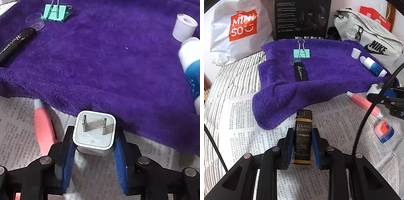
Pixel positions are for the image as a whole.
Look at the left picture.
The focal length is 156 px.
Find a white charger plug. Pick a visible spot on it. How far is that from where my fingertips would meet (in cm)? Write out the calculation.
Where the fingertips would meet: pixel (96, 134), depth ~ 12.9 cm
White charger plug: pixel (94, 134), depth ~ 10.2 cm
Forward = object depth - fingertip depth = 10.2 - 12.9 = -2.7 cm
Right of the fingertips ~ -0.1 cm
Down from the fingertips ~ -0.7 cm
Straight-line distance = sqrt(forward**2 + right**2 + down**2) = sqrt((-2.7)**2 + (-0.1)**2 + (-0.7)**2) = 2.8 cm
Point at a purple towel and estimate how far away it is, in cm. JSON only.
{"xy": [104, 60], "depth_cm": 16.7}
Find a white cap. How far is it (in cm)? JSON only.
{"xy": [184, 25], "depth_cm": 16.2}
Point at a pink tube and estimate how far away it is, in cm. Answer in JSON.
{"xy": [44, 124], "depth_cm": 12.4}
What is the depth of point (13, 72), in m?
0.125
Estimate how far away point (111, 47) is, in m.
0.179
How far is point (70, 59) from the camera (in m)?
0.171
